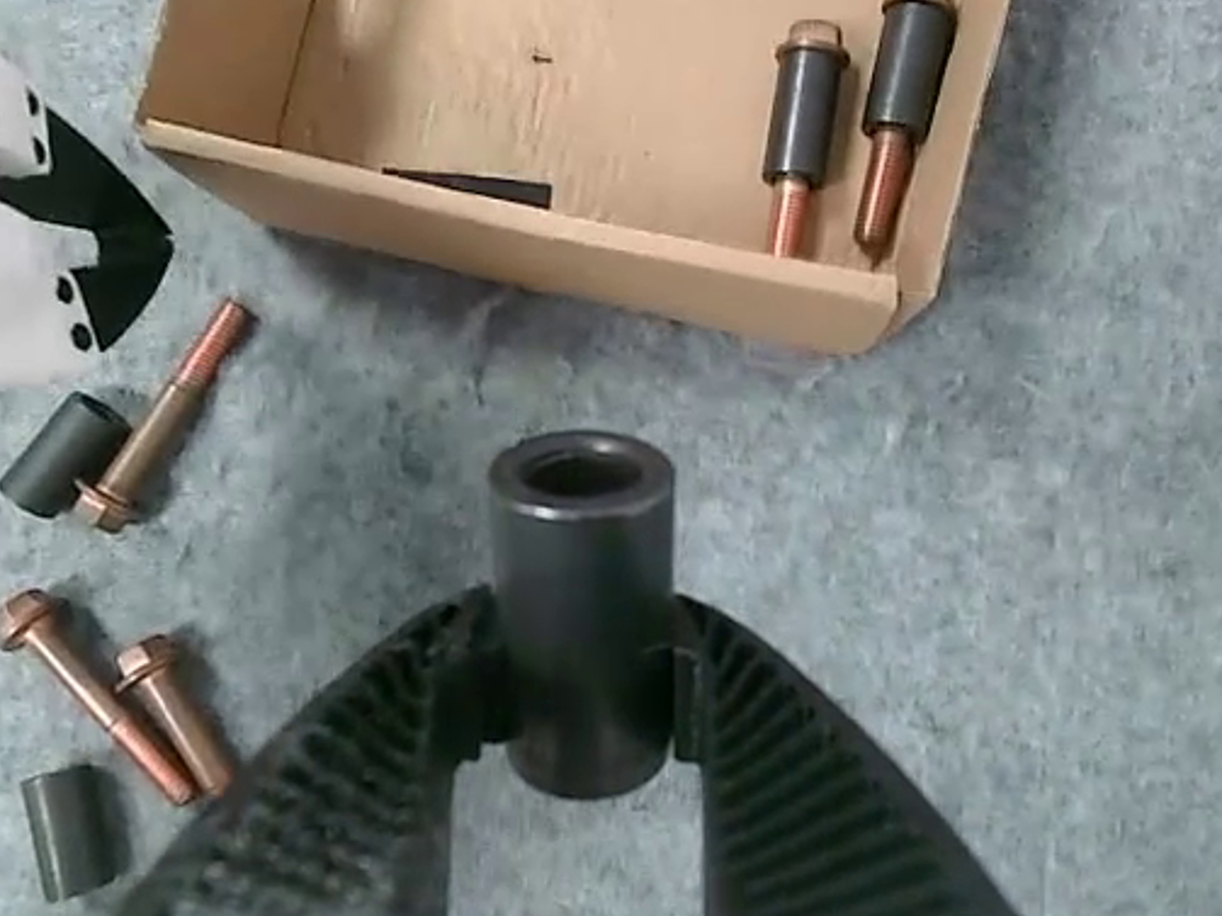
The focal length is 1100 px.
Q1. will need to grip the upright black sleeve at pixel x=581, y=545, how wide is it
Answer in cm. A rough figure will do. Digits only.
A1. 2

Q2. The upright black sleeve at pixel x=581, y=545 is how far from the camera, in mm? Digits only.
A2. 118

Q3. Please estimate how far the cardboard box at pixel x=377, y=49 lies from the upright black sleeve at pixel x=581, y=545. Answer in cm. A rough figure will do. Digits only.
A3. 27

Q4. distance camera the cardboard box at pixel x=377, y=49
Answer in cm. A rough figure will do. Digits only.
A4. 33

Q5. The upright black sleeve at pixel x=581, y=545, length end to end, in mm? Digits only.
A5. 44

